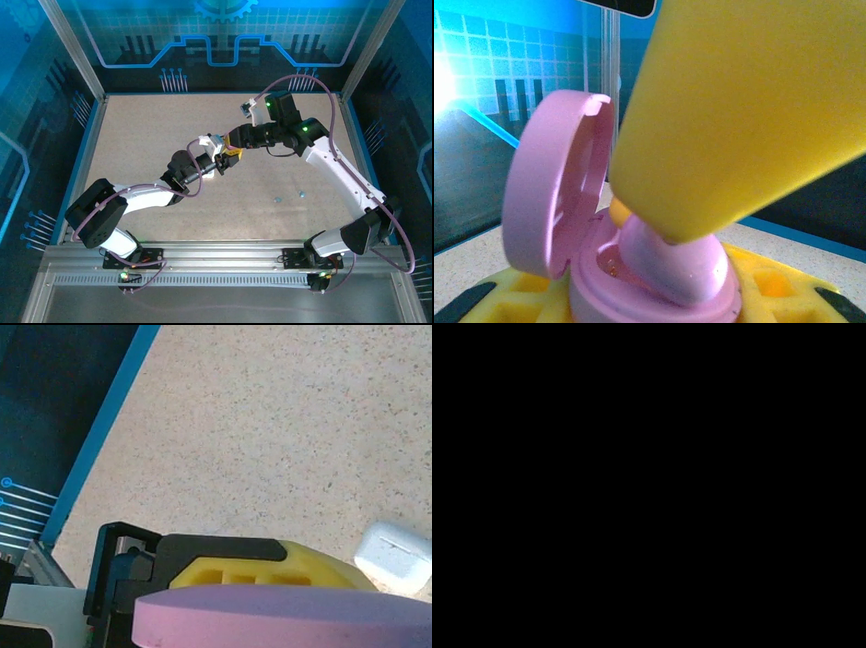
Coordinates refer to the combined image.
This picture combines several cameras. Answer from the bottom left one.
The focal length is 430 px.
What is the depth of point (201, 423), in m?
0.54
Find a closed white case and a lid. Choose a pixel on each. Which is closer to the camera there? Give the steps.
Closed white case: at (395, 555), depth: about 33.0 cm
Lid: at (299, 632), depth: about 5.9 cm
Depths: 5.9 < 33.0
Closer to the camera: lid
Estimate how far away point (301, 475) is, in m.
0.43
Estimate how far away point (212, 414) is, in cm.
53.5
